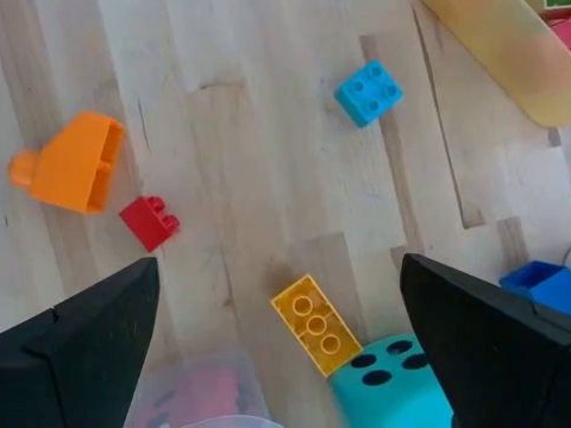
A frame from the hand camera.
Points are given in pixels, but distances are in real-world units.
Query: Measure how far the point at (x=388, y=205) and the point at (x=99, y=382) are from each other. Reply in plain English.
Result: From the point at (x=388, y=205) to the point at (x=99, y=382) it is 24.9 cm.
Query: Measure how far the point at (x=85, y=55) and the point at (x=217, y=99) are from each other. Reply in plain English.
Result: From the point at (x=85, y=55) to the point at (x=217, y=99) it is 10.0 cm.
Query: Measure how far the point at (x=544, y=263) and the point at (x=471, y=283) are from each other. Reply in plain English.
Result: From the point at (x=544, y=263) to the point at (x=471, y=283) it is 24.9 cm.
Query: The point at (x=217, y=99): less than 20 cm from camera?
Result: no
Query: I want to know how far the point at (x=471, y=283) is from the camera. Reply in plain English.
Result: The distance between the lens and the point at (x=471, y=283) is 8.9 cm.
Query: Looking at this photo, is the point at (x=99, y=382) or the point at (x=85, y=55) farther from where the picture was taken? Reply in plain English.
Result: In terms of distance to the camera, between the point at (x=99, y=382) and the point at (x=85, y=55) the larger belongs to the point at (x=85, y=55).
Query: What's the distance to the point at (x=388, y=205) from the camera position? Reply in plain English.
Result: From the lens, the point at (x=388, y=205) is about 29.0 cm away.
